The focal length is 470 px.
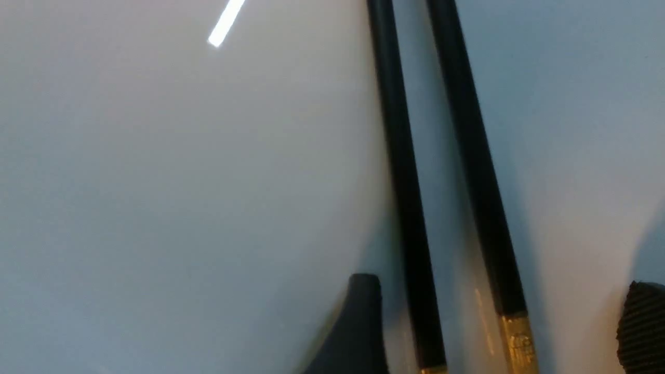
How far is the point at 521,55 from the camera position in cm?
11.0

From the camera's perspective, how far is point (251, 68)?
106 mm

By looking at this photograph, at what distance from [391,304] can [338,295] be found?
1.3 centimetres

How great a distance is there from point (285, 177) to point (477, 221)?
4.7 centimetres

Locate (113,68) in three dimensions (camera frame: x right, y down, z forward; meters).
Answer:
(-0.049, -0.027, 0.104)

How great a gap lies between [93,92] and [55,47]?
1.2 centimetres

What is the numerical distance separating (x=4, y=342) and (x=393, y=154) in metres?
0.099

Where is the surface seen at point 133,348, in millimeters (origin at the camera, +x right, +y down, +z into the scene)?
(-48, 37, 112)

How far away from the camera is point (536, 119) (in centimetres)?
11.2

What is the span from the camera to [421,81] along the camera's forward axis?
109mm

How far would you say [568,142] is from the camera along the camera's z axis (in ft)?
0.372

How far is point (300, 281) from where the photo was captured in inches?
4.49

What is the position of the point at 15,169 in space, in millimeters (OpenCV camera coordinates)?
(-71, -5, 105)

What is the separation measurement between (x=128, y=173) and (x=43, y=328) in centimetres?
4.1

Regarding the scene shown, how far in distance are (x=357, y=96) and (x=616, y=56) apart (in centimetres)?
6.2

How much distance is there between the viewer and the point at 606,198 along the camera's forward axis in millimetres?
116

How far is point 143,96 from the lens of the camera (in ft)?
0.345

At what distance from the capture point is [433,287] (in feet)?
0.365
